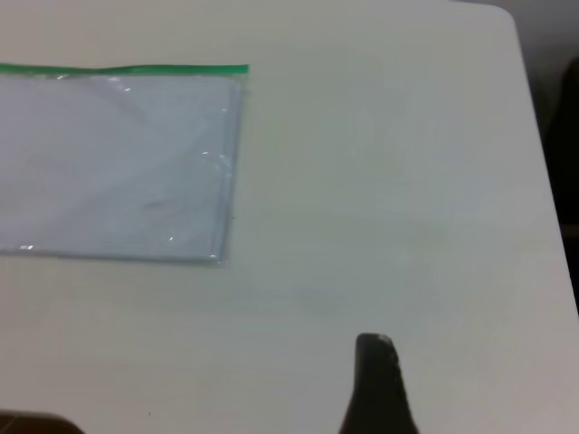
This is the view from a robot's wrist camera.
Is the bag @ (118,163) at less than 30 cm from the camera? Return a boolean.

False

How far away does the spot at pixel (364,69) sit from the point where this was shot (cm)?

62.0 cm.

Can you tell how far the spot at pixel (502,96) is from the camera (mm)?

608 mm.

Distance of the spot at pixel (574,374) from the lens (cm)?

44.9 cm.

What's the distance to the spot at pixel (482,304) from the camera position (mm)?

477 mm.

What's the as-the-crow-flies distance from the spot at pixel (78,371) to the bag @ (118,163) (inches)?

8.0 in.

